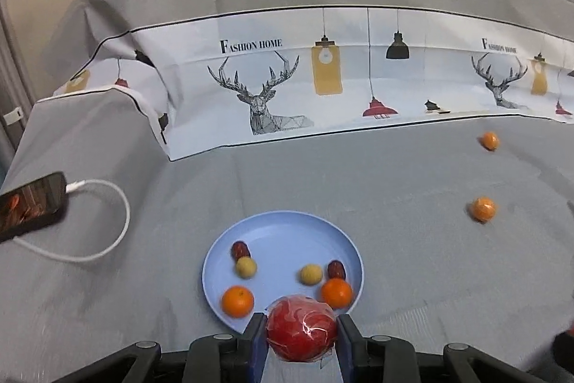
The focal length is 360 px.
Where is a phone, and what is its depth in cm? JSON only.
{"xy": [10, 214], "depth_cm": 28.1}
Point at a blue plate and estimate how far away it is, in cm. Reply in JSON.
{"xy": [281, 228], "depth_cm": 49.3}
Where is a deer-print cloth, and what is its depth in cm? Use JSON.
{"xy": [362, 85], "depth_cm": 72.7}
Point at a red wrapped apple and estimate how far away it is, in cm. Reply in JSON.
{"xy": [301, 334], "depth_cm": 12.8}
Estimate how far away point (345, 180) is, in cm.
58.0
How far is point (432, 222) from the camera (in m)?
0.518
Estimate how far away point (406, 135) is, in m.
0.671
